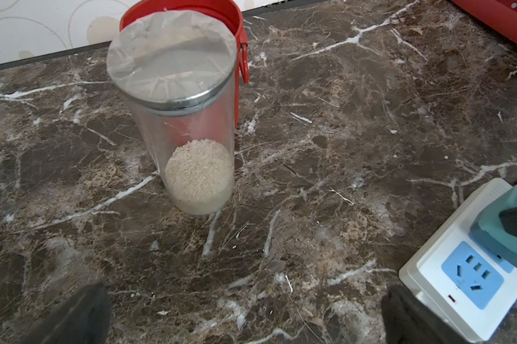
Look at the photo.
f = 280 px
**Move the jaws to point at the rice jar at (172, 55): how far each way in centimeters?**
left: 3.7, up: 5.9

**How much farther forward along the tool axis is the rice jar at (172, 55) than the fingertips in centimeters? Digits only.**
9.0

**hmm, the teal charger plug at (515, 249)... left of my hand or right?**
right

**How far ahead of your fingertips is the teal charger plug at (515, 249), counting only the way the gripper faces in centimeters? Digits only.**
8.0

